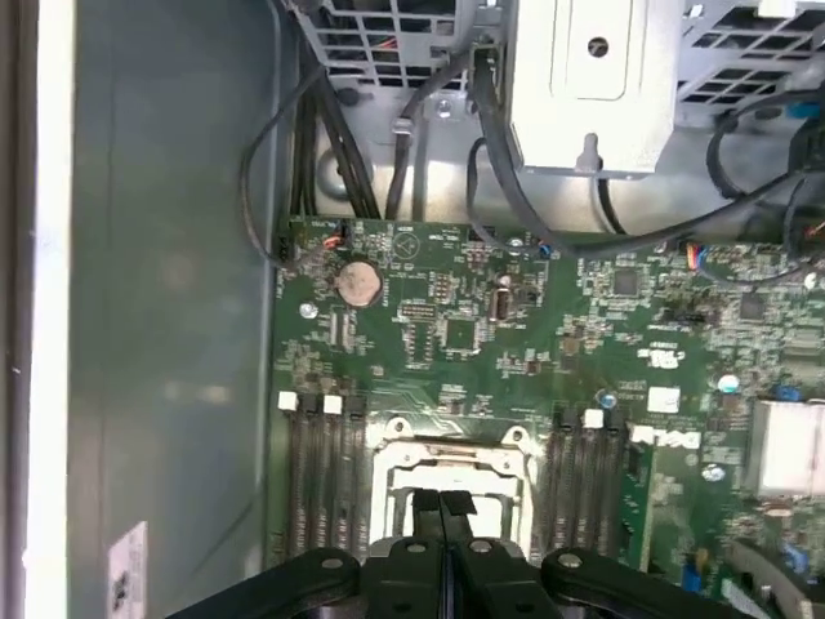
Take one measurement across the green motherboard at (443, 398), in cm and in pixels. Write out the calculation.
Physical size: about 22.8 cm
Endpoints: (274, 385), (756, 424)
Apparent size = sqrt((756 - 274)^2 + (424 - 385)^2) = 484 px
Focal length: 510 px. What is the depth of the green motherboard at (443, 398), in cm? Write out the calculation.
Distance = focal length * physical size / apparent size = 510 * 22.8 / 484 = 24.0 cm
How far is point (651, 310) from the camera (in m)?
0.236
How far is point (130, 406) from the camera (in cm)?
13.5
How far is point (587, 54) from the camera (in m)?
0.151
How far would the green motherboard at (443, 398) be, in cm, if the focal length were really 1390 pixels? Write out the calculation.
Distance = focal length * physical size / apparent size = 1390 * 22.8 / 484 = 65.5 cm
